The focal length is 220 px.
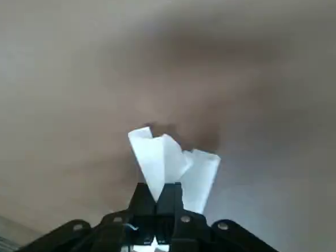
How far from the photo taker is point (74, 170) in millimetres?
194

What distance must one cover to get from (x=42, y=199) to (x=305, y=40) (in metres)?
0.255

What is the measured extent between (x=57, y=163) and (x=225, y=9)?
0.576 ft

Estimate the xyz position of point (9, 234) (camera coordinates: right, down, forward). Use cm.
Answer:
(-18.8, 12.8, 26.6)

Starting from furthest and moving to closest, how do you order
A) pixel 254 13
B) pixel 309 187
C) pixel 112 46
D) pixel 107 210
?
pixel 107 210
pixel 309 187
pixel 112 46
pixel 254 13

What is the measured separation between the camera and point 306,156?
0.145 meters

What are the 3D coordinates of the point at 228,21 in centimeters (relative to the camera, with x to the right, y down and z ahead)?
(3.3, -5.6, 11.7)

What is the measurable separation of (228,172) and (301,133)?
56 millimetres

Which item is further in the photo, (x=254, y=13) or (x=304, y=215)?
(x=304, y=215)

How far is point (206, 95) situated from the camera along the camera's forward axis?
138mm

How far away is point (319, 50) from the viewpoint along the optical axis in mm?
115

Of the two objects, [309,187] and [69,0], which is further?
[309,187]

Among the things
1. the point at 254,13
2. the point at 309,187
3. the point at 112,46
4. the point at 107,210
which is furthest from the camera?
the point at 107,210

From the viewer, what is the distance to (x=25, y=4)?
0.438 feet

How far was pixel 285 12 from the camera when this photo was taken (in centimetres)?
11.0

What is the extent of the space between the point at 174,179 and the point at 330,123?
0.104 m

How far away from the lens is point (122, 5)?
0.123 metres

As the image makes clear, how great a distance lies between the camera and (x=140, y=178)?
0.183m

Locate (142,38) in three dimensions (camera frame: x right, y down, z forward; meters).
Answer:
(-0.015, -0.051, 0.130)

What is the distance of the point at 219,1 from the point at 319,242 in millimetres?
200

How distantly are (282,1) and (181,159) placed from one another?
0.109 metres

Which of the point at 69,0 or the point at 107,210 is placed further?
the point at 107,210

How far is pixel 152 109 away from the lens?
0.151 metres
